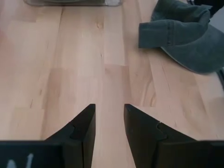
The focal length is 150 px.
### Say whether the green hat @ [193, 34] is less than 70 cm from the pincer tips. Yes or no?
Yes.

